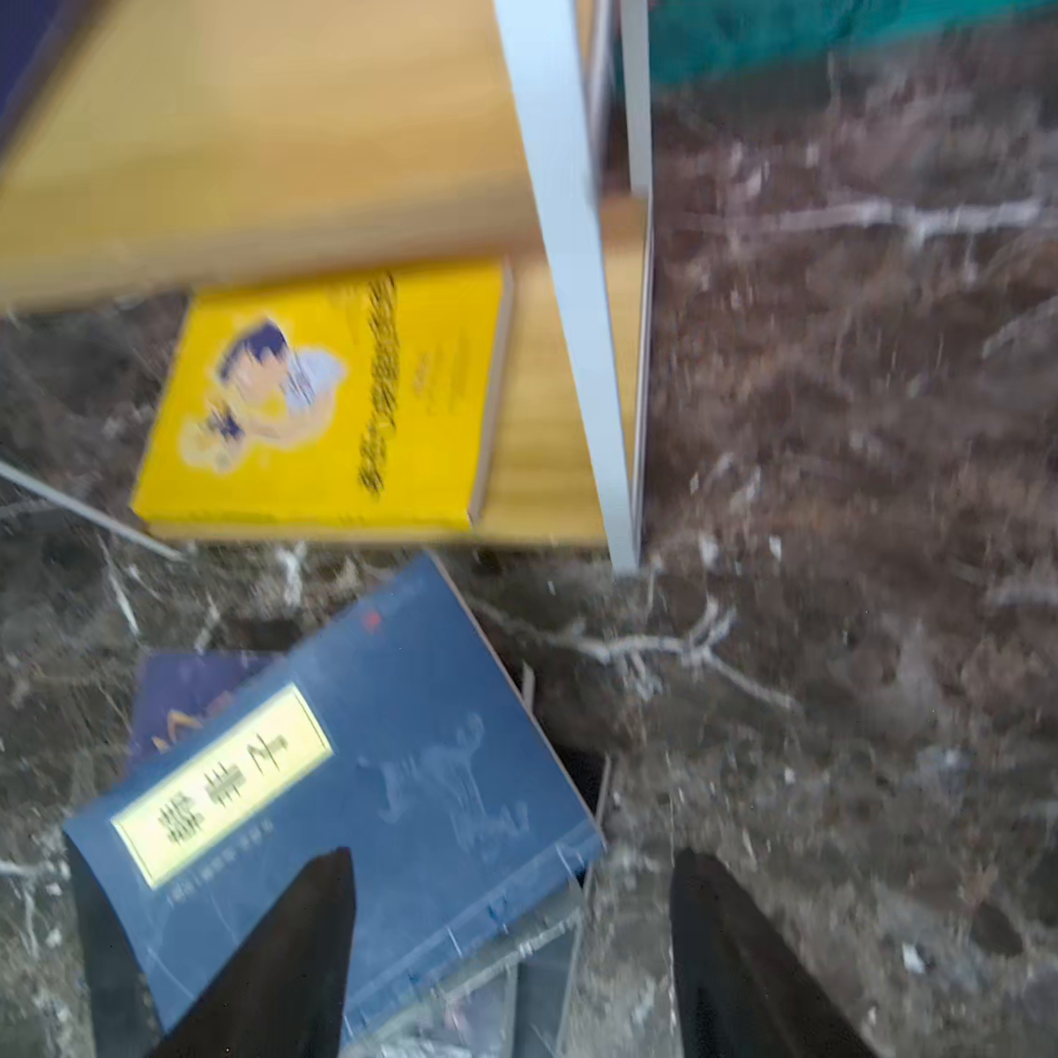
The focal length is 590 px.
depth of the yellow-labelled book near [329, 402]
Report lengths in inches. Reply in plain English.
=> The yellow-labelled book near [329, 402] lies at roughly 12.7 in from the camera.
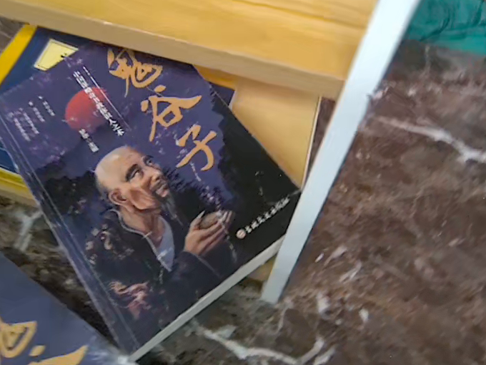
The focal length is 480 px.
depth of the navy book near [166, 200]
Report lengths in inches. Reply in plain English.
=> The navy book near [166, 200] lies at roughly 12.7 in from the camera.
